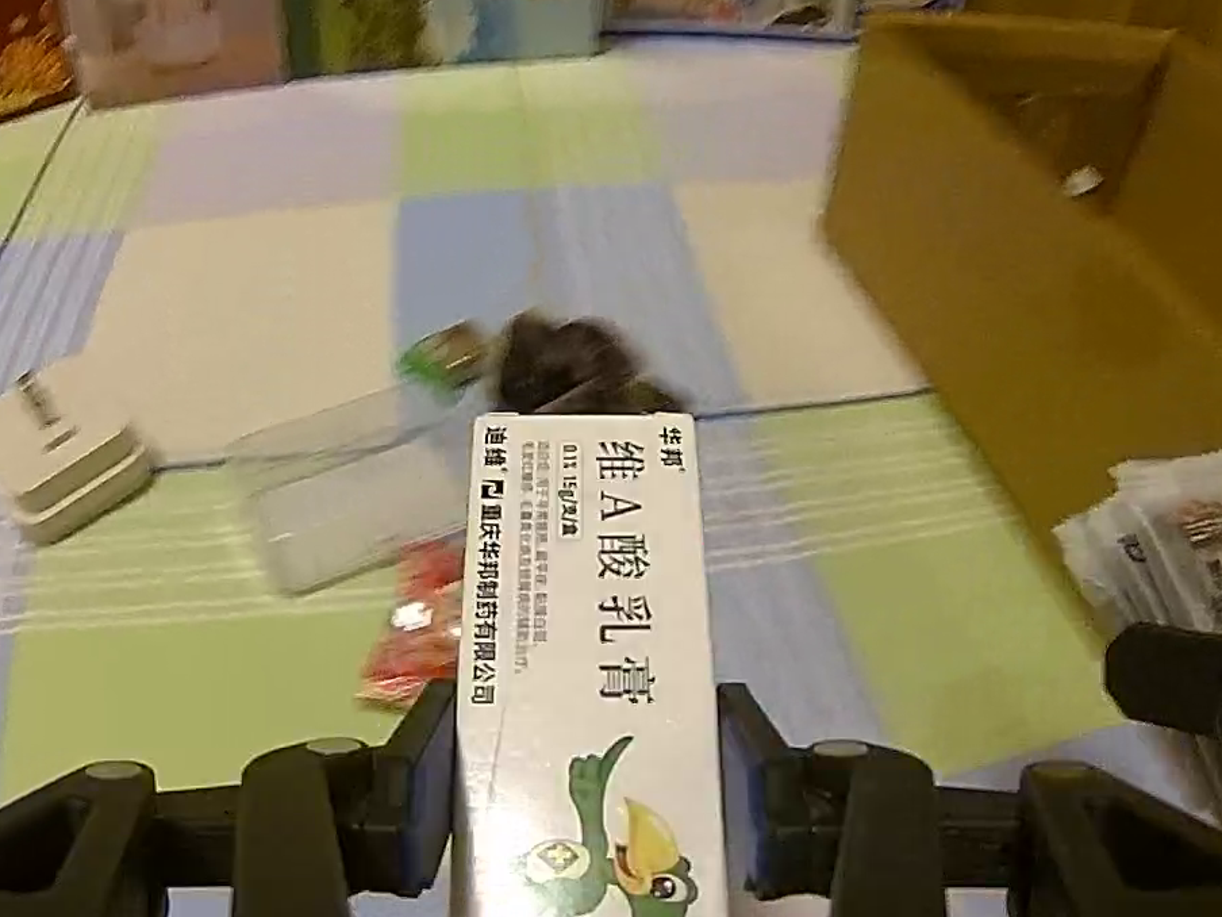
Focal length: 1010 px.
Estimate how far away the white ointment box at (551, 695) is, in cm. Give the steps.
Physical size ≈ 3.8 cm
Opposite edges: (457, 695), (715, 695)
Size in the image = 715 - 457 = 258 px
Depth = focal length × physical size / size in the image = 1010 × 3.8 / 258 = 14.9 cm
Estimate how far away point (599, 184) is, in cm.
54.0
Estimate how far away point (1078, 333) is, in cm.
32.7
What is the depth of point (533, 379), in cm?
38.9
